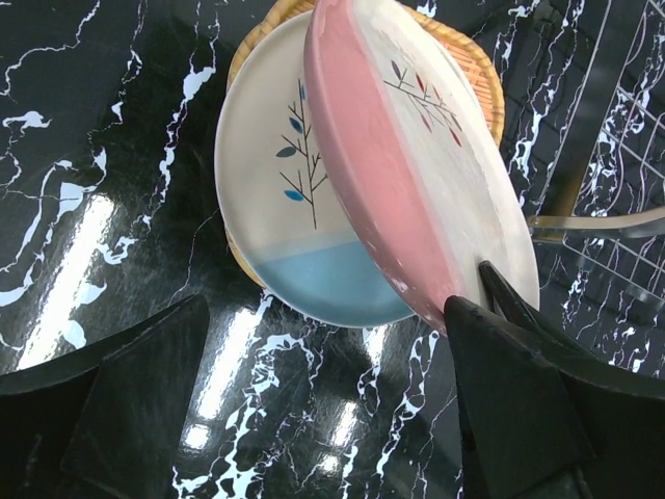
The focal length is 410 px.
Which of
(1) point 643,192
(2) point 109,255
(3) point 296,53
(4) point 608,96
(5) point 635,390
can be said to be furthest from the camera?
(1) point 643,192

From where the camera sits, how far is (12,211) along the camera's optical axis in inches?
9.49

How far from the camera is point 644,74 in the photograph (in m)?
0.436

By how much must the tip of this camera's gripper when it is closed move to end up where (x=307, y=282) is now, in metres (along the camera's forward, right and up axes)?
(0.110, -0.015, 0.001)

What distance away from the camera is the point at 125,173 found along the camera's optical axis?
0.261 metres

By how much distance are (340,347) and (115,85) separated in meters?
0.246

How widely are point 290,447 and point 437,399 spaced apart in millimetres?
143

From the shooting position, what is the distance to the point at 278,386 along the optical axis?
1.041ft

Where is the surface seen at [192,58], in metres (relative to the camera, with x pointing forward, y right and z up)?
(0.269, -0.095, 0.130)

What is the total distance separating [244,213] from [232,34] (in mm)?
134

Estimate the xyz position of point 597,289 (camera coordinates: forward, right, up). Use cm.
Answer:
(44.5, 29.3, -4.0)

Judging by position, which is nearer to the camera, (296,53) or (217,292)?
(296,53)

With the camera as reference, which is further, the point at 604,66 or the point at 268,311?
the point at 604,66

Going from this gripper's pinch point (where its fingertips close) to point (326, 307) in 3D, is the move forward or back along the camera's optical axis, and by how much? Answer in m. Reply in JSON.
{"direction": "forward", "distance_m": 0.115}

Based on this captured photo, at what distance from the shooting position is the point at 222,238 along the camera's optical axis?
28.9cm

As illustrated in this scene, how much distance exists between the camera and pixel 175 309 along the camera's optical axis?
12.4 cm

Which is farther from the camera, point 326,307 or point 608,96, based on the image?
point 608,96

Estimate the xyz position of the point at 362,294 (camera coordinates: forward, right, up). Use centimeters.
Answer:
(27.7, 1.9, -2.8)

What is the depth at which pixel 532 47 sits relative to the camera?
1.231ft

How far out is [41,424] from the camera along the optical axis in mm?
63

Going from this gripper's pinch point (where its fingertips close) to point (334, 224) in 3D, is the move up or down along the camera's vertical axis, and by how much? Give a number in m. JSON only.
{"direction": "up", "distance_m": 0.038}

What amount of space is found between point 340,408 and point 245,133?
0.764ft

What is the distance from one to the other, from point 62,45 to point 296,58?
141mm

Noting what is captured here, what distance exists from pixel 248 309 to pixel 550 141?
328mm

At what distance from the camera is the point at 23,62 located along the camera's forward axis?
0.773ft

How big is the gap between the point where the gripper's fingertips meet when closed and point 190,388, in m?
0.054

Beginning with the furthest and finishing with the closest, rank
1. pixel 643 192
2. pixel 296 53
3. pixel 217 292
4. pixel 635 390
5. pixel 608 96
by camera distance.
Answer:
pixel 643 192 > pixel 608 96 > pixel 217 292 > pixel 296 53 > pixel 635 390
